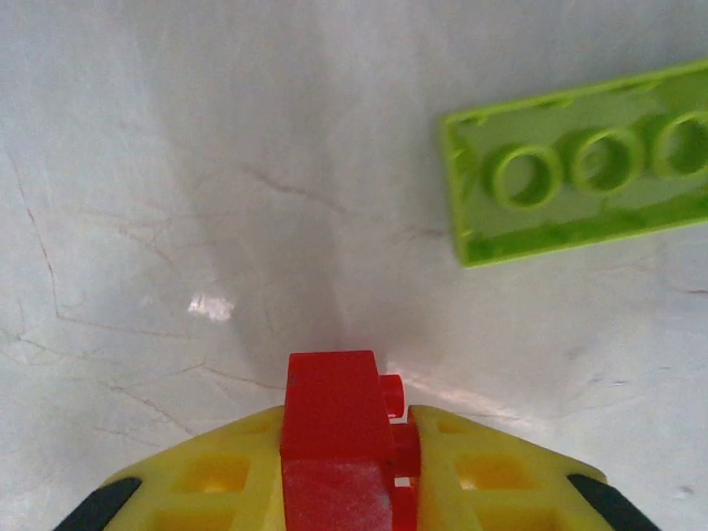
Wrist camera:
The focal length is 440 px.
Which sits in front relative to the camera, pixel x=254, y=475 or the desk located at x=166, y=166?
pixel x=254, y=475
From this vantage point, how far off is the lime brick located at x=575, y=177? Give it in cm. Number only.
8.7
Camera distance of the red brick located at x=332, y=404? Give it in cm. Number only.
8.5
between pixel x=498, y=436 and pixel x=658, y=319 which is further from camera
pixel x=658, y=319
